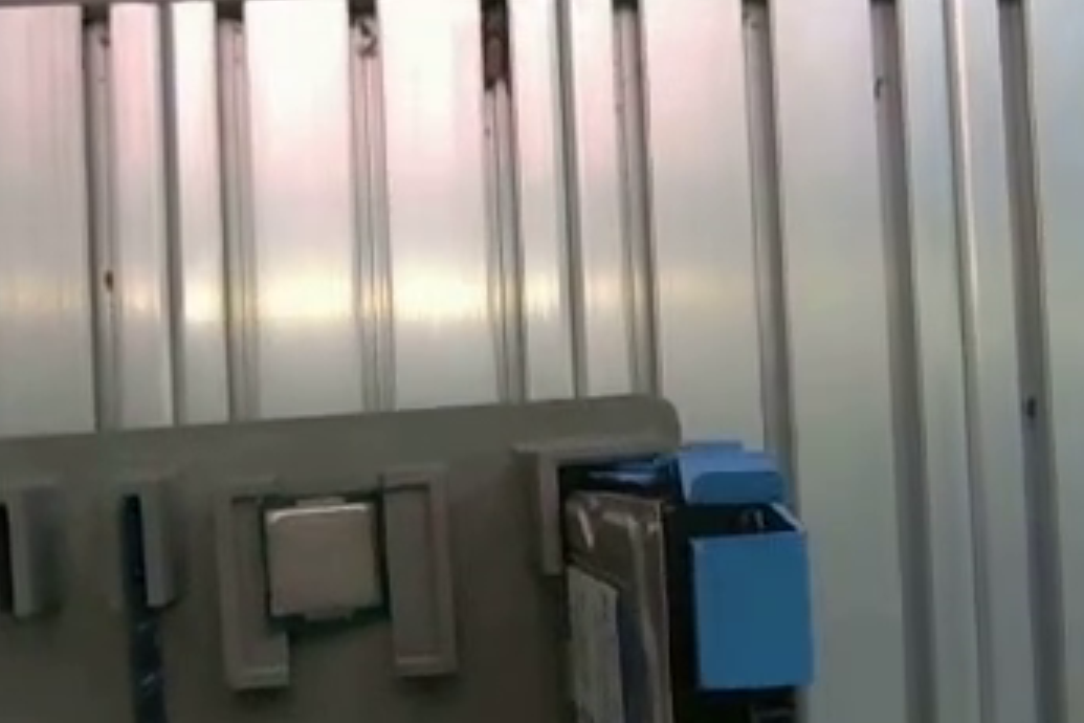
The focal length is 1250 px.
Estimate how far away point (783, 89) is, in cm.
37.9
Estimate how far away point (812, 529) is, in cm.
37.5
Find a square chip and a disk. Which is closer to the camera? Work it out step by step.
Square chip: pixel (318, 557), depth ≈ 35.2 cm
Disk: pixel (655, 674), depth ≈ 22.5 cm
Depths: 22.5 < 35.2
Answer: disk
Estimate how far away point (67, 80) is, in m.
0.37
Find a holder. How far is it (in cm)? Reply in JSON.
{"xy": [76, 708], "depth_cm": 35.8}
